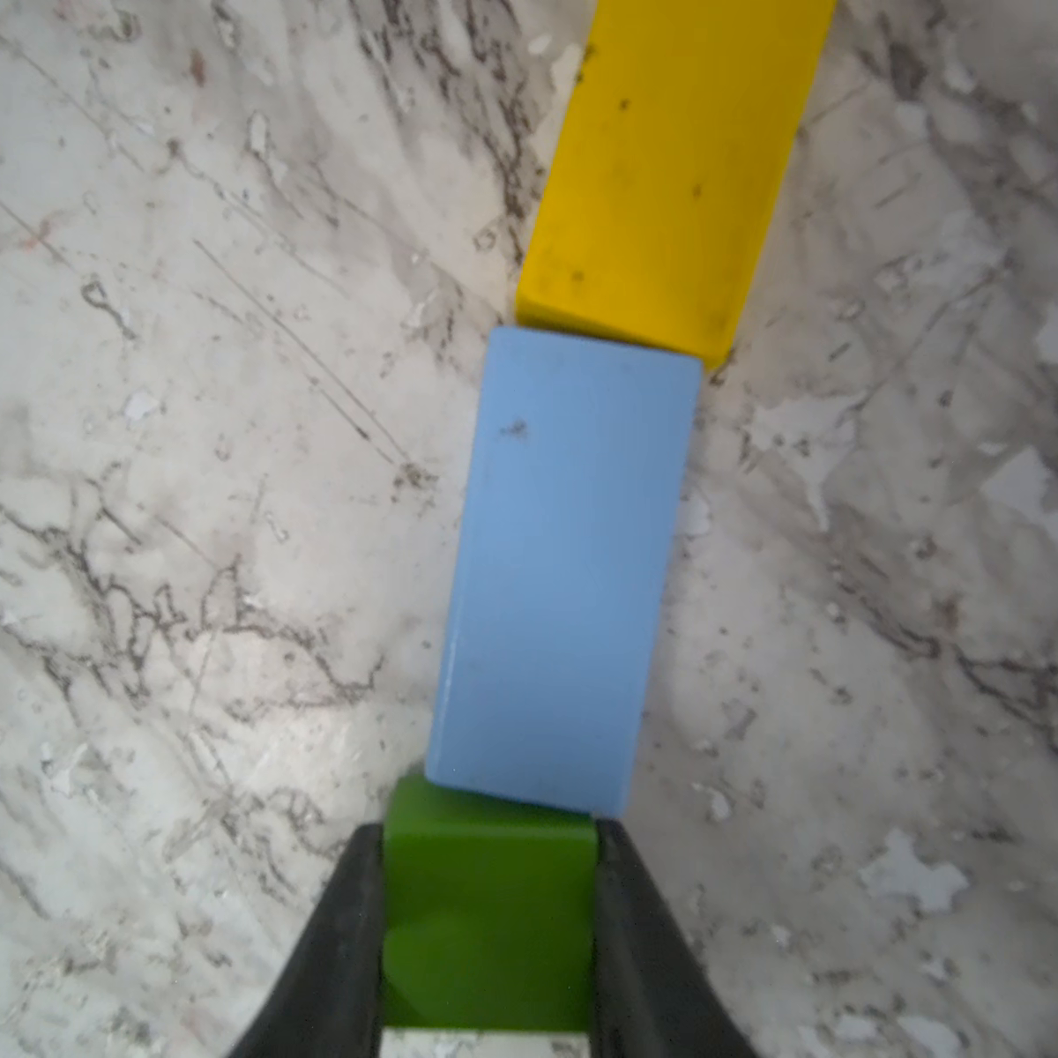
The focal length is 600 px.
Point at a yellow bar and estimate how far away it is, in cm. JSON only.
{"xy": [674, 165], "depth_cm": 7.8}
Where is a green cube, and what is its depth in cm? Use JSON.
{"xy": [486, 916], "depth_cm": 8.3}
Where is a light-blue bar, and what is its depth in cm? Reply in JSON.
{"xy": [565, 569], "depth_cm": 8.2}
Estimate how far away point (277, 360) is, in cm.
9.6
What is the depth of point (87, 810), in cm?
10.3
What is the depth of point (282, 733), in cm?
10.1
